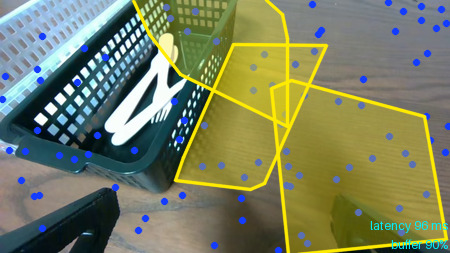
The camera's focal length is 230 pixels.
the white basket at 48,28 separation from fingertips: 0.35 meters
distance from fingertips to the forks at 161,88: 0.23 meters
